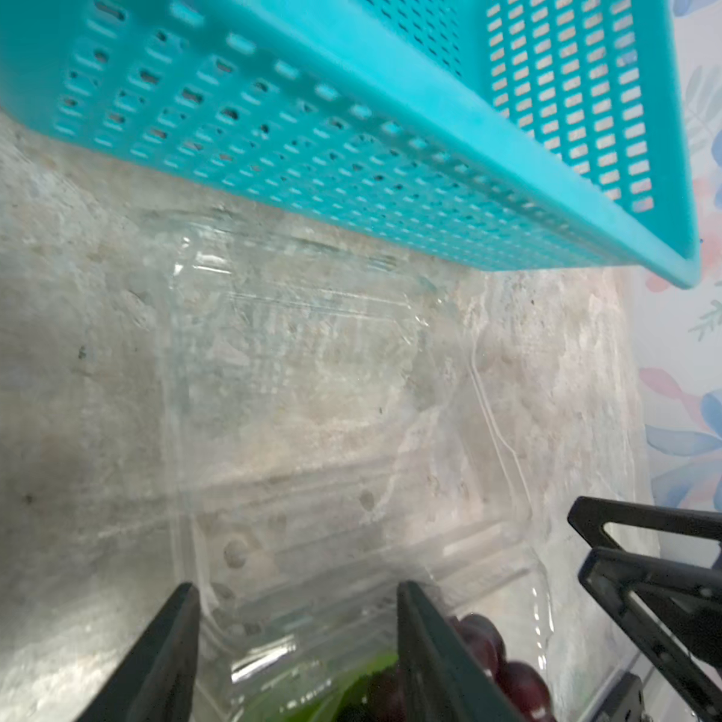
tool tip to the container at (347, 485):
4.0 inches
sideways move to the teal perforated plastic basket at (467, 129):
right by 1.3 inches
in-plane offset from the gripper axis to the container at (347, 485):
right by 0.9 inches, down by 1.8 inches
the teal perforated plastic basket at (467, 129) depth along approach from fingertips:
1.2 inches
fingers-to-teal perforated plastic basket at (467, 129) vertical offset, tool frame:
up by 3.6 inches
